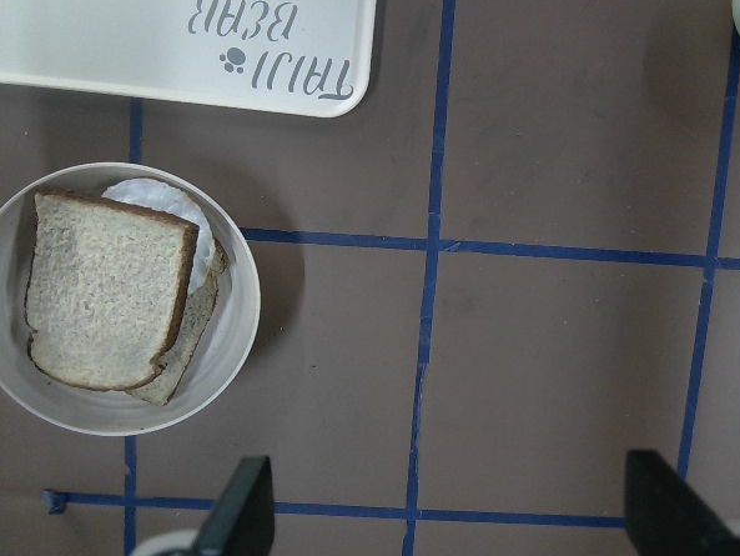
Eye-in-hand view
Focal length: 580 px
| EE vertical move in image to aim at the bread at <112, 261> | Up. |
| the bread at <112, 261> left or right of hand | Left. |
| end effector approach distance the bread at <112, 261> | 0.270 m. |
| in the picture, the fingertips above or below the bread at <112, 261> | Below. |
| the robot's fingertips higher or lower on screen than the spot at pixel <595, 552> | Higher. |
